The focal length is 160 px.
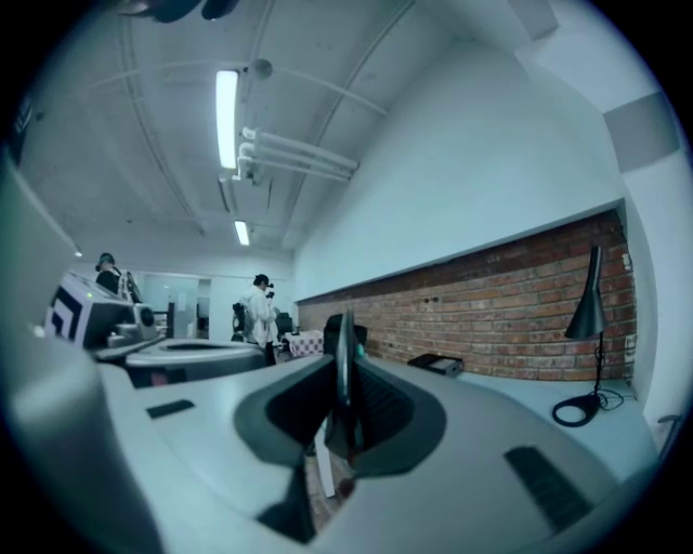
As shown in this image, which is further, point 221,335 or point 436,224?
point 221,335

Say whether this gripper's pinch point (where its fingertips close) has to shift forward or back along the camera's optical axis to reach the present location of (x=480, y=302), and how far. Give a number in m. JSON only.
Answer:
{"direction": "forward", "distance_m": 0.593}

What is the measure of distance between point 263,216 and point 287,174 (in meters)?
0.83

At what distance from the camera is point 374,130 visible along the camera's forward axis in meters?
1.40

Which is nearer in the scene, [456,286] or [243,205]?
[456,286]

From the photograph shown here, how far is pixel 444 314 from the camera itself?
884 millimetres

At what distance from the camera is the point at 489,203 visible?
557mm

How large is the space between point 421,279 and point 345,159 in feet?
4.95

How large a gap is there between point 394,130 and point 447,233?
1120mm

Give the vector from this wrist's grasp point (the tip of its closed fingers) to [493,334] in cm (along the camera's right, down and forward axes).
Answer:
(73.5, 24.8, 50.9)

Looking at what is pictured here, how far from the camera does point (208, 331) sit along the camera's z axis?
3.58m

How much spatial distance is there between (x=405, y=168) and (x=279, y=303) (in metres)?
4.42

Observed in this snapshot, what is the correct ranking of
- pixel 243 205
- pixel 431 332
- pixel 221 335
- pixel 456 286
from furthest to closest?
pixel 221 335 > pixel 243 205 > pixel 431 332 > pixel 456 286

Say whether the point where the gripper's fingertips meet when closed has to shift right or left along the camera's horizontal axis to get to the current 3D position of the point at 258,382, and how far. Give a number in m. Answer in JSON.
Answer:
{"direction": "left", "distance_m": 0.035}

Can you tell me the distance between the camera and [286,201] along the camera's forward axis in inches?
111.47

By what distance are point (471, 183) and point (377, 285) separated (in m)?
1.08

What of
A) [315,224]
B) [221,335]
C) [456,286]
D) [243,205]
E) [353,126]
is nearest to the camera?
[456,286]

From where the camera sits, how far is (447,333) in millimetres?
846

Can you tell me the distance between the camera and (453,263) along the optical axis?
85.6cm

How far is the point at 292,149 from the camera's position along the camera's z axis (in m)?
1.52

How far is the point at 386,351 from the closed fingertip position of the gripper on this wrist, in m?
1.39

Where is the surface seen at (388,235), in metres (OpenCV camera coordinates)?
(0.314, -0.299, 1.191)

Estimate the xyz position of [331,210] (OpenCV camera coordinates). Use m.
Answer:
(-0.220, -0.941, 2.272)

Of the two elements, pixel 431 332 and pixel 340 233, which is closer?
pixel 431 332

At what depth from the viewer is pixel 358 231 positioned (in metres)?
1.58

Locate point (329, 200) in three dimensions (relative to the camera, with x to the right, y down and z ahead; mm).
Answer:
(-269, -1160, 2400)

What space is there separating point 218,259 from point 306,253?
2820 millimetres
